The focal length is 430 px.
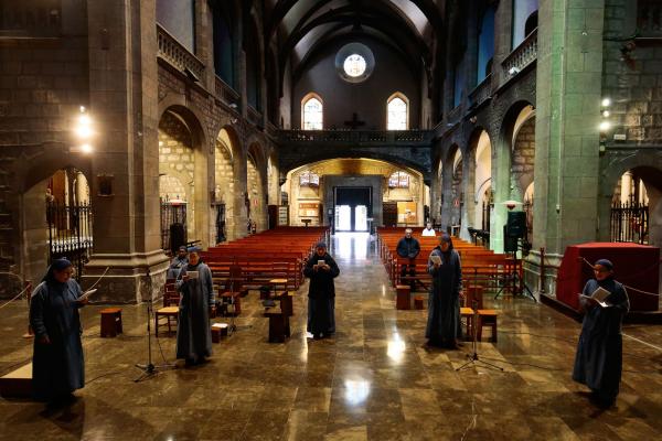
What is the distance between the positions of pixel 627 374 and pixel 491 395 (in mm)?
2077

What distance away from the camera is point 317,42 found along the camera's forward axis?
29500 millimetres

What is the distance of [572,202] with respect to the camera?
30.3ft

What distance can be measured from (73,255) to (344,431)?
37.1ft

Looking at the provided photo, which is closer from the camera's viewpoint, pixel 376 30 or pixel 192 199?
pixel 192 199

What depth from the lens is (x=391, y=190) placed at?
3291 centimetres

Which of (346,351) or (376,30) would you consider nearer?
(346,351)

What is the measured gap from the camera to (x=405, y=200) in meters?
32.6

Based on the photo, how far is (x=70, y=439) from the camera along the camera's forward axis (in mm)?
3996

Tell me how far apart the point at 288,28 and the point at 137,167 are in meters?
19.2

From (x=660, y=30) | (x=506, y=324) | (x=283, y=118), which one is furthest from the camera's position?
(x=283, y=118)

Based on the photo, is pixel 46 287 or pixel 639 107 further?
pixel 639 107

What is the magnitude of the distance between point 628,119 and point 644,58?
1310 millimetres

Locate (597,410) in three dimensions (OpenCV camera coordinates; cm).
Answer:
(281, 201, 452)

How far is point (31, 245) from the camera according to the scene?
1006 cm

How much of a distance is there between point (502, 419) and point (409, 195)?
28.9 meters

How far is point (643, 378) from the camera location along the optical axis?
535cm

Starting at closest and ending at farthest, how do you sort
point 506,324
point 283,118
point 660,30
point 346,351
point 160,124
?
point 346,351 < point 506,324 < point 660,30 < point 160,124 < point 283,118

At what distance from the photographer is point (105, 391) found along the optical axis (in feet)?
16.4

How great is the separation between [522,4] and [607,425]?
13.3m

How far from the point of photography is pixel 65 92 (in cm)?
946

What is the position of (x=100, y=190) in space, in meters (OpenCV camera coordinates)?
(-5.01, -0.66, 9.32)

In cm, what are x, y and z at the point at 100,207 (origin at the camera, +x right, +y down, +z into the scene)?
(-506, -28, 941)
